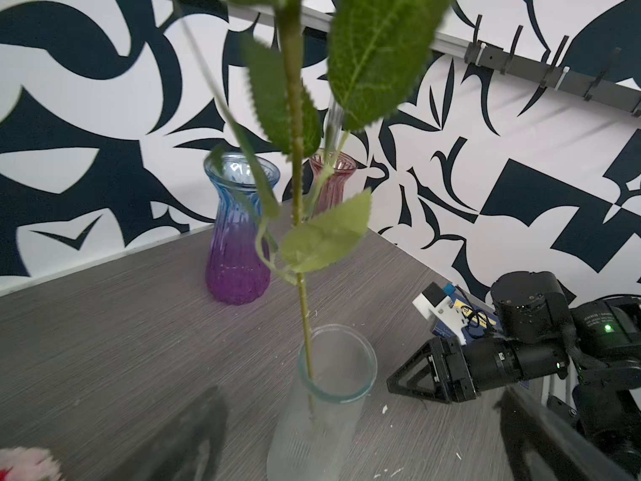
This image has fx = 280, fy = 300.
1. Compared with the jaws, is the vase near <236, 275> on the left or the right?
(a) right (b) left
b
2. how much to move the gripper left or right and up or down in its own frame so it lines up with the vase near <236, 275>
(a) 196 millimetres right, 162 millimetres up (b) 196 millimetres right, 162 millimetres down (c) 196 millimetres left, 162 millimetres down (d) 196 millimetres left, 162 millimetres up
c
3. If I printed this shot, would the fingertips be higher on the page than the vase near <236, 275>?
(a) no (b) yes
a
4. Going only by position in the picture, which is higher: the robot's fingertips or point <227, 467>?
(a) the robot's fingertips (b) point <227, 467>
a
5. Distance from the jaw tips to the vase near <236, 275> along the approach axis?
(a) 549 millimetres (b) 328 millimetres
b
